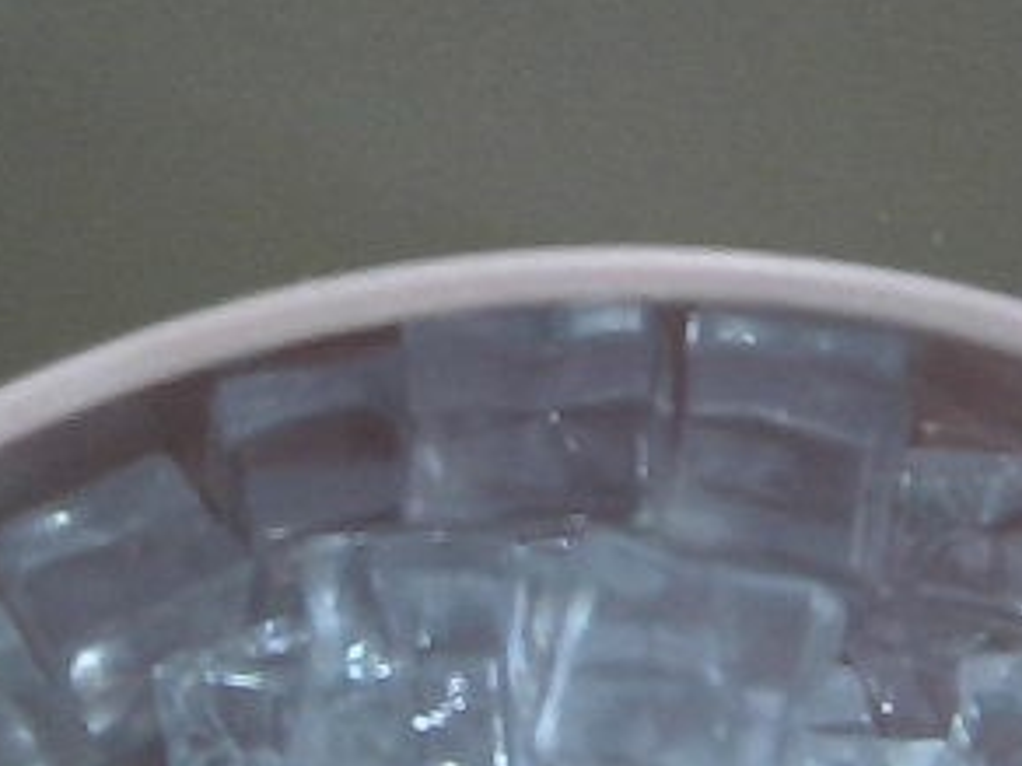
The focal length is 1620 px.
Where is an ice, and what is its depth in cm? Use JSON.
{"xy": [537, 403], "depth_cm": 15.6}
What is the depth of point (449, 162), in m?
0.207
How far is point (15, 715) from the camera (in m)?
0.168
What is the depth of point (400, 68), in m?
0.205
